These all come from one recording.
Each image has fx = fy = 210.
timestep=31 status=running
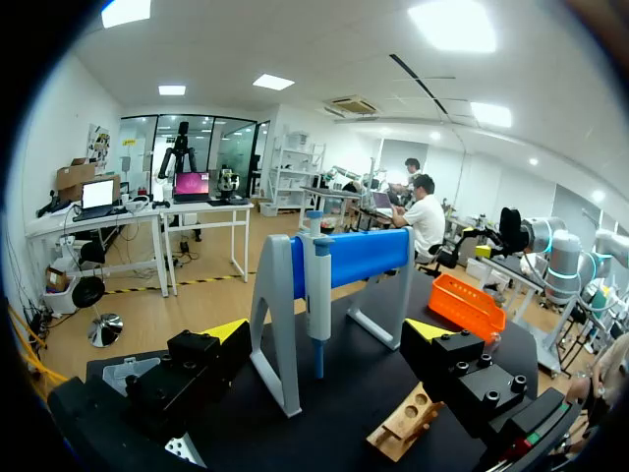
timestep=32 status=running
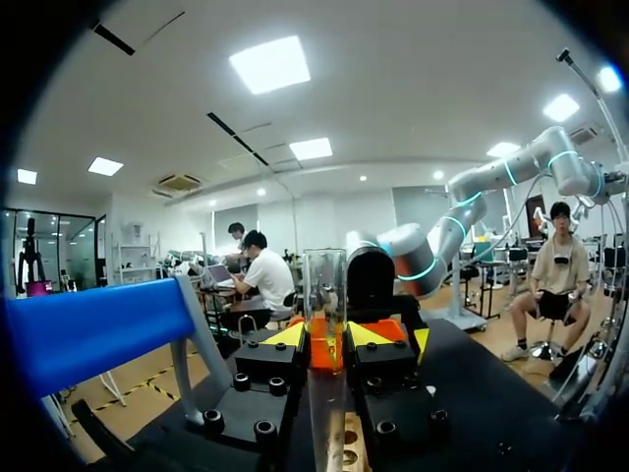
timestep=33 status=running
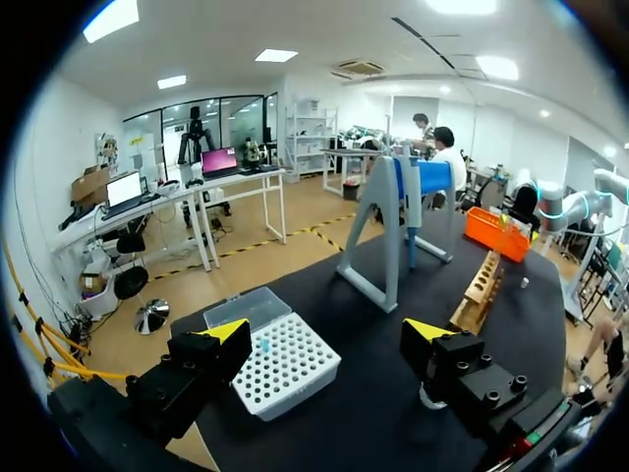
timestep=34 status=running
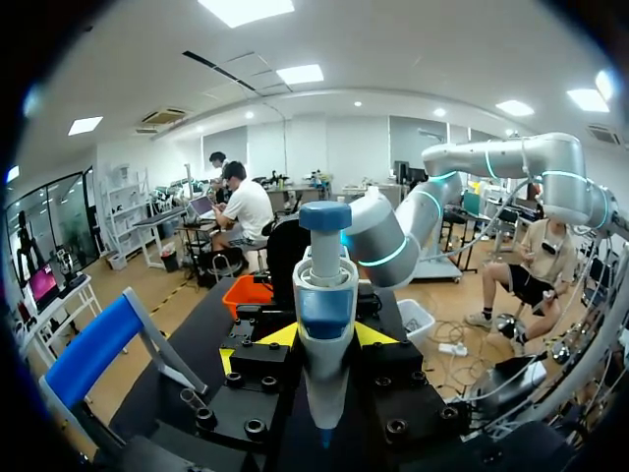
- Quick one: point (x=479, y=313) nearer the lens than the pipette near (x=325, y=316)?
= no
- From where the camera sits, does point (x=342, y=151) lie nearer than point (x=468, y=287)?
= no
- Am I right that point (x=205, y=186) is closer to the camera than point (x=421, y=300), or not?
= no
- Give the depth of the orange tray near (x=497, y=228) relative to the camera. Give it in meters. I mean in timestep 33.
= 0.55
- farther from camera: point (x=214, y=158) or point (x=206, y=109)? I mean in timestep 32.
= point (x=214, y=158)
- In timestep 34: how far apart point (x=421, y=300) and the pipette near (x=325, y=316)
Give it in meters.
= 2.01
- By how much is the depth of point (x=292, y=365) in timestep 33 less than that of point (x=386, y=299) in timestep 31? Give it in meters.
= 0.41
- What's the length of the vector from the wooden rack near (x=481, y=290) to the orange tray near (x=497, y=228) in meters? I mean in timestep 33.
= 0.42
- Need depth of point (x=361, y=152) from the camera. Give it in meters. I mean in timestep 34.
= 4.78
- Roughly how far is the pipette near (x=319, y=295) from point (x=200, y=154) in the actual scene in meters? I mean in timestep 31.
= 5.79
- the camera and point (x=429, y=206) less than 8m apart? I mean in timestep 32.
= yes
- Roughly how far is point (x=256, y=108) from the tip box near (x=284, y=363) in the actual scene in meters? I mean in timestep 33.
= 6.19
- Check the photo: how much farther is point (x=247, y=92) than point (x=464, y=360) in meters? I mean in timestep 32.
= 1.21
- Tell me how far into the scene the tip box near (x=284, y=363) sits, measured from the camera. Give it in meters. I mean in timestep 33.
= 0.22
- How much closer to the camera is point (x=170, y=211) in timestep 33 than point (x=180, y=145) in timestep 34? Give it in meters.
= 1.50
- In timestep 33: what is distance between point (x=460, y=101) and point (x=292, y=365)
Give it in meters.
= 6.15
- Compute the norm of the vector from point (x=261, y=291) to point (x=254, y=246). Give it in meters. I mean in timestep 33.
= 1.76
